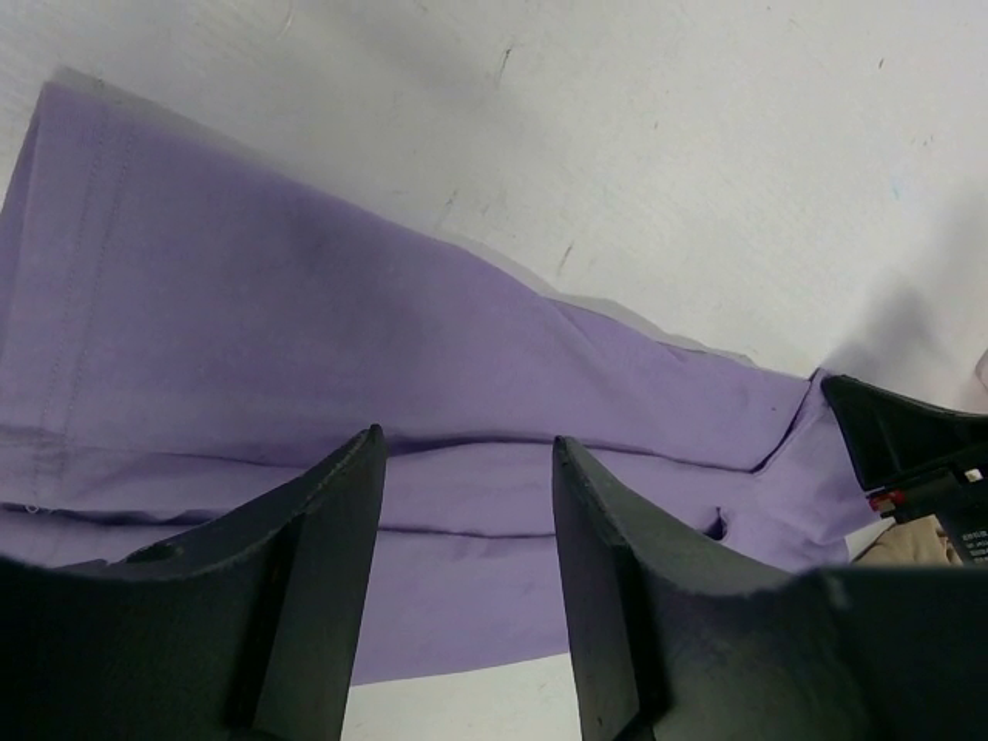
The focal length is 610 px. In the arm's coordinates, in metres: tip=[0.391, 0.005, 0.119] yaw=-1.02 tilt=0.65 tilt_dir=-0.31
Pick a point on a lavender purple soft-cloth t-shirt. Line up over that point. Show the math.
Lavender purple soft-cloth t-shirt: at (210, 320)
Where the gripper would land: (342, 311)
Error right in the picture ≈ -0.045 m
Error up in the picture ≈ 0.005 m
Picture right, in the arm's axes = (cos(yaw), sin(yaw)) = (cos(-1.02), sin(-1.02)) = (0.523, -0.852)
Picture up, in the arm's axes = (-sin(yaw), cos(yaw)) = (0.852, 0.523)
Move = error right × picture right + error up × picture up = -0.045 × (0.523, -0.852) + 0.005 × (0.852, 0.523) = (-0.019, 0.041) m
Target = tip + move = (0.391, 0.005) + (-0.019, 0.041) = (0.372, 0.046) m
Length of the move = √((-0.019)² + 0.041²) = 0.045 m
Lined up before the move (within 0.02 m)? 0.045 ≥ 0.02, so no
